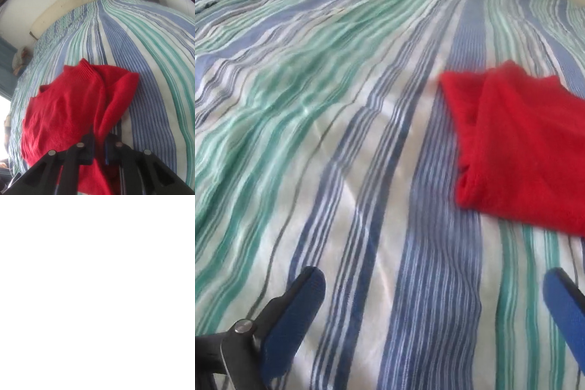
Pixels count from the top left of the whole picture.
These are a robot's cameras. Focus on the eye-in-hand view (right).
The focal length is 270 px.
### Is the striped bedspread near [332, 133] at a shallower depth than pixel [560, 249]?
no

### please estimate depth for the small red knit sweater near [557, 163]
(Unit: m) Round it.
approximately 0.20 meters

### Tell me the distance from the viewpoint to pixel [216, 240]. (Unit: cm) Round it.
approximately 14 centimeters

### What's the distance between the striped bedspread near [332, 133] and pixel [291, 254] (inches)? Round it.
approximately 4 inches

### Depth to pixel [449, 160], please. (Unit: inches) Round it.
approximately 8 inches

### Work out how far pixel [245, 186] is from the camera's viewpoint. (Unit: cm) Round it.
approximately 16 centimeters

